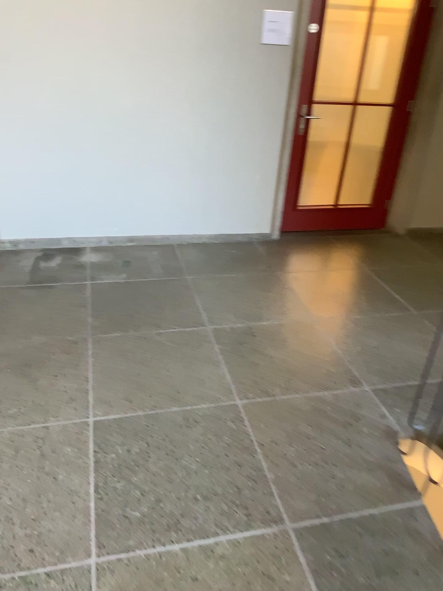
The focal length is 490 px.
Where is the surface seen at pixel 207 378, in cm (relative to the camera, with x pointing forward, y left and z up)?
(250, 7, -46)

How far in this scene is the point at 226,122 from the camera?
12.1ft

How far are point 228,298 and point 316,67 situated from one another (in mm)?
1977

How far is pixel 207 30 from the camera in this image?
338cm

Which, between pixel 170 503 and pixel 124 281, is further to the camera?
pixel 124 281

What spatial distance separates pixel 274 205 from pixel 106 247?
1.41 m

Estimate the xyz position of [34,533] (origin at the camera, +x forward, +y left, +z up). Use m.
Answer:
(1.68, 0.64, -0.84)

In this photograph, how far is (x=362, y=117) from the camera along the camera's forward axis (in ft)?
13.4

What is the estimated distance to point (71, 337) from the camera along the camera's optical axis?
9.00 feet

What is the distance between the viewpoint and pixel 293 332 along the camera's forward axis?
9.65 feet

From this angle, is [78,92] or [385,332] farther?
[78,92]

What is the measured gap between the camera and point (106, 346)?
269cm

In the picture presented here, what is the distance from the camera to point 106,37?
3.25 m

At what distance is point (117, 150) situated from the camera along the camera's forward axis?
3.61 metres

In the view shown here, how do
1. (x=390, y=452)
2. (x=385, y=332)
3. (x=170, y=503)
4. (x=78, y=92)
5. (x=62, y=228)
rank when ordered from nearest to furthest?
1. (x=170, y=503)
2. (x=390, y=452)
3. (x=385, y=332)
4. (x=78, y=92)
5. (x=62, y=228)

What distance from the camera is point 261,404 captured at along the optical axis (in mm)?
2350

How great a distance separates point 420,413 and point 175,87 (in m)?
2.66

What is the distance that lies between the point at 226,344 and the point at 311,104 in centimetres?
224

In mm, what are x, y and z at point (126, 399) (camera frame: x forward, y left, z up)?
(2312, 442, -520)

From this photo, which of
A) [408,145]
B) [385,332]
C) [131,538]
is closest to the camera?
[131,538]

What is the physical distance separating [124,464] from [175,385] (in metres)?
0.53

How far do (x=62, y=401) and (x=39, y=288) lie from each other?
1.19m

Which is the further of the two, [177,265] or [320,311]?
[177,265]
